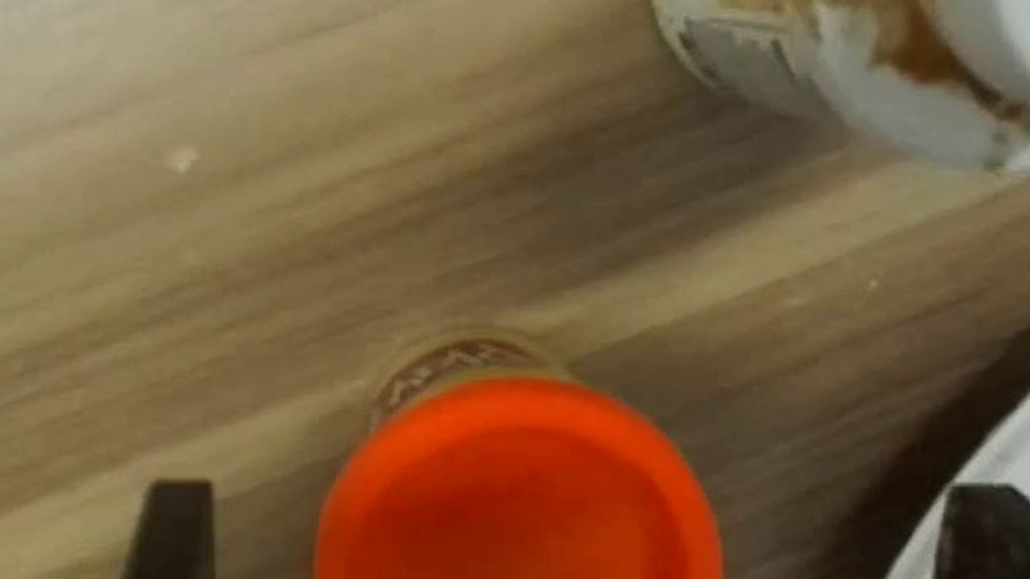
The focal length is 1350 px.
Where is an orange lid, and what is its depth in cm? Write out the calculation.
Location: (518, 541)
Edges: (316, 567), (721, 567)
Size in the image = 721 − 316 = 405 px
Actual size ≈ 5.0 cm
Distance = focal length × actual size ÷ size in the image = 1350 × 5.0 ÷ 405 = 16.7 cm
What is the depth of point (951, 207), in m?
0.211
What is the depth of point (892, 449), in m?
0.222
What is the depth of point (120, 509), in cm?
22.7
